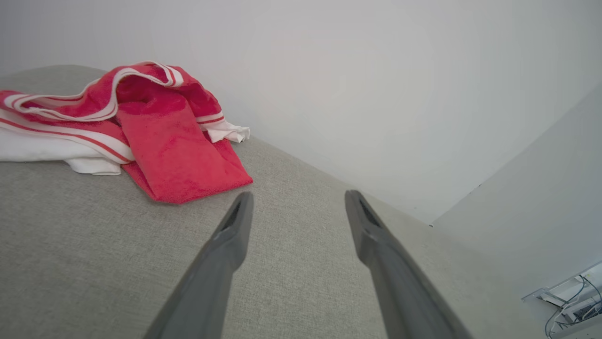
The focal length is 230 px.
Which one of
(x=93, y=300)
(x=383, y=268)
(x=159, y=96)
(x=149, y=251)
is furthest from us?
(x=159, y=96)

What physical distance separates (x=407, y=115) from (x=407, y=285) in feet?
1.89

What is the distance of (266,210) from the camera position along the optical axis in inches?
11.32

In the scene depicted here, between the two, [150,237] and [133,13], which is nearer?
[150,237]

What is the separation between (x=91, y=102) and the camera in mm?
243

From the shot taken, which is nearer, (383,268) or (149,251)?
(383,268)

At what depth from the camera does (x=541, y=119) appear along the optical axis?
592 millimetres

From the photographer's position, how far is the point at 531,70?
1.717 feet

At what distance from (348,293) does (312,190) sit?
15.9cm

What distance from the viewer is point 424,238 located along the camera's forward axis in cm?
46.4

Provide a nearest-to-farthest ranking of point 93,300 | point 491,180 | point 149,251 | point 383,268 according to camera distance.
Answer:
1. point 383,268
2. point 93,300
3. point 149,251
4. point 491,180

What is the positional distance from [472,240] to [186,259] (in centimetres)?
101.3

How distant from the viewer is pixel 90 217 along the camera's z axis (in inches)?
7.42

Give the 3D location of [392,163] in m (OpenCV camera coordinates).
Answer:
(0.259, 0.004, 0.636)

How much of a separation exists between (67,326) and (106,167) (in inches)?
5.39

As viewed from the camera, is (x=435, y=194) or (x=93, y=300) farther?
(x=435, y=194)

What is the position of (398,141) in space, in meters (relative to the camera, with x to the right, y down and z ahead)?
(0.260, -0.054, 0.601)

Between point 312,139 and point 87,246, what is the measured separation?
474 mm

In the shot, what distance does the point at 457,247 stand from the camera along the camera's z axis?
1.729 feet

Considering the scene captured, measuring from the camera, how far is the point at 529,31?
1.576 ft

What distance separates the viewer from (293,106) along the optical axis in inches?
21.26

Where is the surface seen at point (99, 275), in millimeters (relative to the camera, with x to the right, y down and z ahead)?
(-146, 83, 163)

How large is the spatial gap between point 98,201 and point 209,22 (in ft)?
1.29
